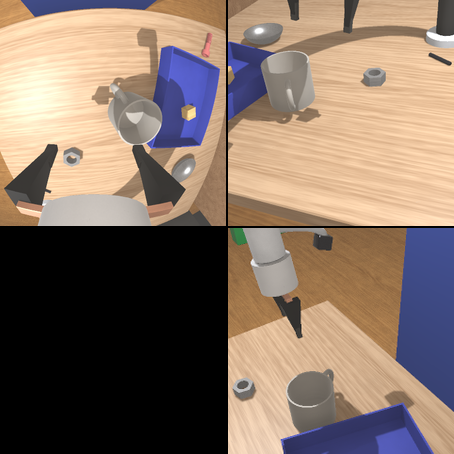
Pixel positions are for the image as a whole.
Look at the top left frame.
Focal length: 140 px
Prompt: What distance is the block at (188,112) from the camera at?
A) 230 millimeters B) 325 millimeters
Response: B)

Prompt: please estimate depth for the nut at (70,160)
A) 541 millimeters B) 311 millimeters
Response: B)

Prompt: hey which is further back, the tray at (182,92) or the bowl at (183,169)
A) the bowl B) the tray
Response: A)

